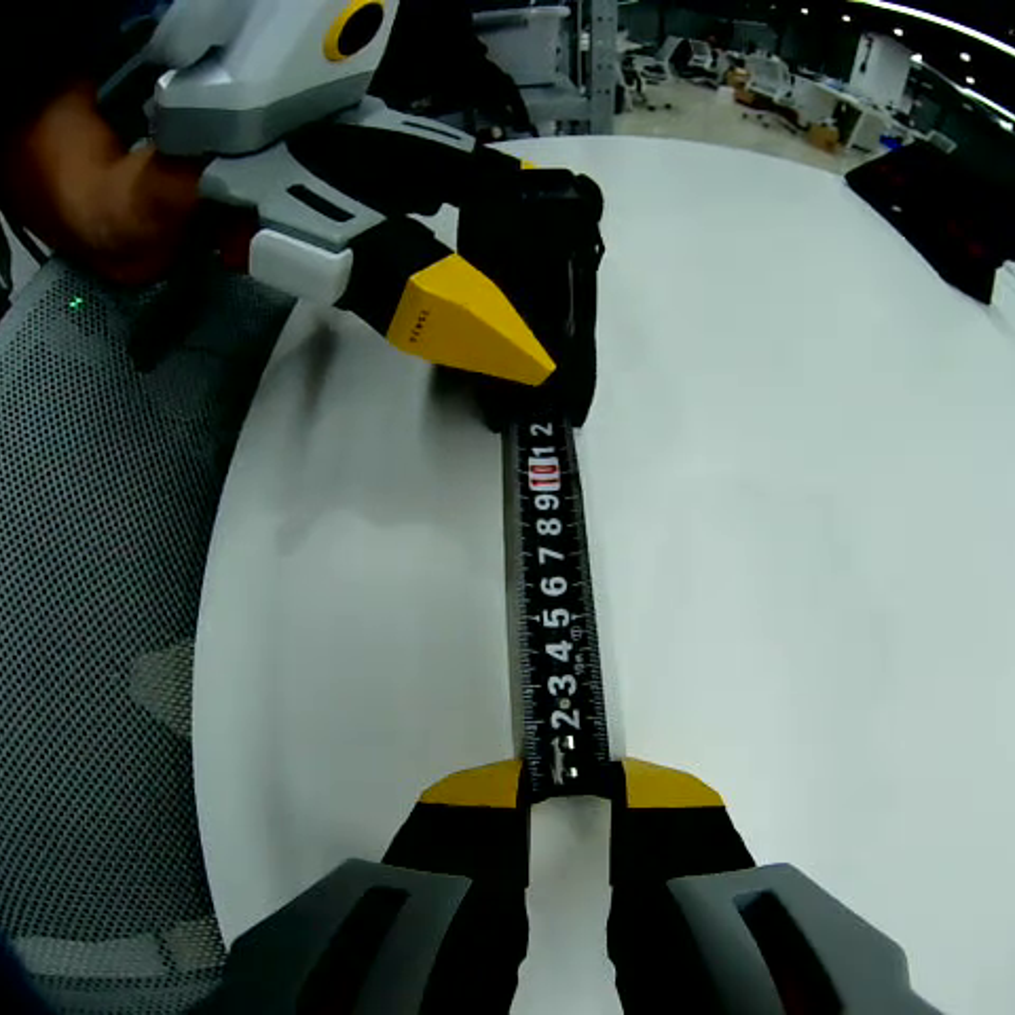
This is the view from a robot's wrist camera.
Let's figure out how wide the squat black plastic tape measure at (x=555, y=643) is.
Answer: 0.022 meters.
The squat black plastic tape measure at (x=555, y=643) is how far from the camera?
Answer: 0.118 meters.
